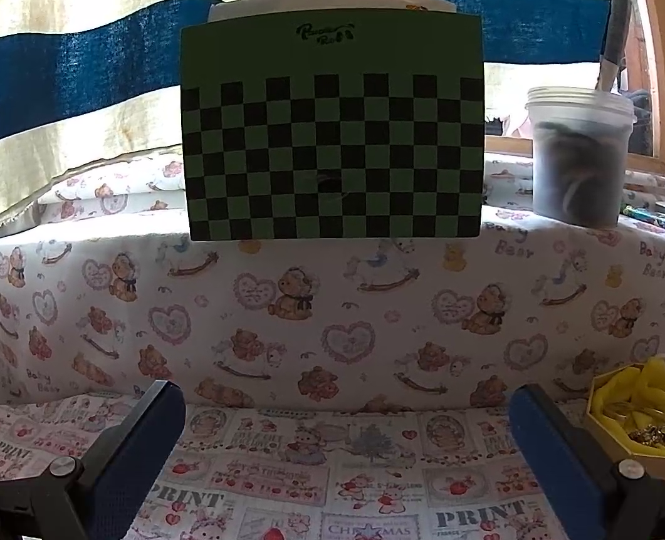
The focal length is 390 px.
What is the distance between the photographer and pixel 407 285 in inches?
9.77

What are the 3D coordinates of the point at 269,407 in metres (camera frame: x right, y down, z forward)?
(-0.050, 0.107, 0.284)

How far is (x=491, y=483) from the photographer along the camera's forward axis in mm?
197

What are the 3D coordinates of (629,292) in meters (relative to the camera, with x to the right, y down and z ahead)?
(0.232, 0.017, 0.235)

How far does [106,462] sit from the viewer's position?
0.07 meters

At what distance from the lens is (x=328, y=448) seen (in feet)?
0.79

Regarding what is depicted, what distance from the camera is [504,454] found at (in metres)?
0.22

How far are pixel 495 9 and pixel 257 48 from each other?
0.20 m

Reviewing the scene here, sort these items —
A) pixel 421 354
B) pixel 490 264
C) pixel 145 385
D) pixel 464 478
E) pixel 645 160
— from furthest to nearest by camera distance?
pixel 645 160, pixel 145 385, pixel 421 354, pixel 490 264, pixel 464 478

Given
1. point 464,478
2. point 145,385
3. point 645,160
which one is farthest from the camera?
point 645,160

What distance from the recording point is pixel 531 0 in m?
0.22

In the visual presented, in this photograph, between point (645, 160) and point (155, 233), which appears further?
point (645, 160)

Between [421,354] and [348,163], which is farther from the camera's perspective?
[421,354]

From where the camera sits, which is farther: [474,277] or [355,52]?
[474,277]

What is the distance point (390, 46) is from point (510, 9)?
15.2 centimetres

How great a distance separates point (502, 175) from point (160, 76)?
297 mm

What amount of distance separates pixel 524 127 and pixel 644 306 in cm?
21.4

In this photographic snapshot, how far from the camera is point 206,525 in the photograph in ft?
0.55

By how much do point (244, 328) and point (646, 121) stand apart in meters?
0.55

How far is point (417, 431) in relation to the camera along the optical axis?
0.25 meters

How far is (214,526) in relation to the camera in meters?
0.17

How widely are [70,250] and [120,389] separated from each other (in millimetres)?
128

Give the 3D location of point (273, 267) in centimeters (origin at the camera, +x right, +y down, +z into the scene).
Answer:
(-3.8, -0.1, 24.9)
